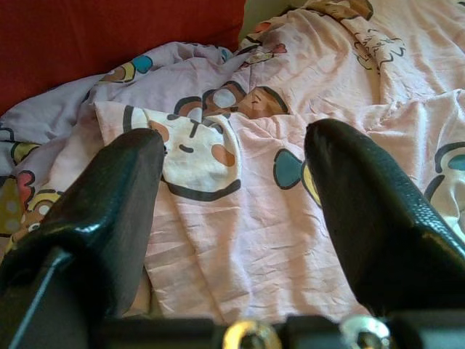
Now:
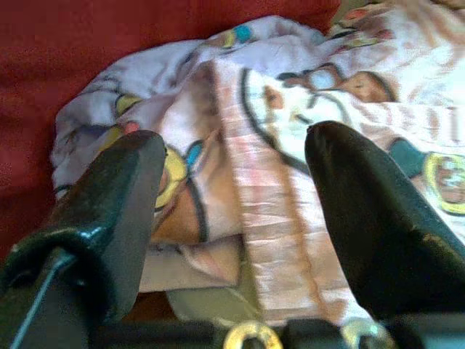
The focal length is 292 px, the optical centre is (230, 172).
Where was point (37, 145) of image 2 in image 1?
out of view
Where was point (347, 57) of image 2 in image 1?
[246, 73]
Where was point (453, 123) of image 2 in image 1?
hidden
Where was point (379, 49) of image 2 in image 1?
[274, 63]
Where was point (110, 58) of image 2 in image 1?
[3, 106]
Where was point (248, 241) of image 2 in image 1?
[148, 270]
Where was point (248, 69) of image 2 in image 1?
[131, 107]
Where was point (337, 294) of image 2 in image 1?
[233, 303]
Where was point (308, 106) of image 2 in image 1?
[190, 135]
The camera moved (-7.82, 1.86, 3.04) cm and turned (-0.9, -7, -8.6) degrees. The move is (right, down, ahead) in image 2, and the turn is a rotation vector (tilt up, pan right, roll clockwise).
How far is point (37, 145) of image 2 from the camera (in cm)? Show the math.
Same point in image 1: out of view, so can't triangulate
Depth by eye ≈ 40.0 cm
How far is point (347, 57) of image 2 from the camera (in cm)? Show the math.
Same point in image 1: (246, 73)
Lens distortion: small
With the camera's turn undone = (246, 73) rotated by (0.9, 7, 8.6) degrees = (298, 72)
Disparity in x = 298 − 347 = -49 px
Pixels from centre = 298 − 230 = 68 px
Depth = (focal length × move right − pixels from centre × move ahead) / disparity = (292 × (-7.82) − 68 × 3.04) / (-49) = (-2283.44 − 206.72) / (-49) = -2490.16 / (-49) = 50.8 cm
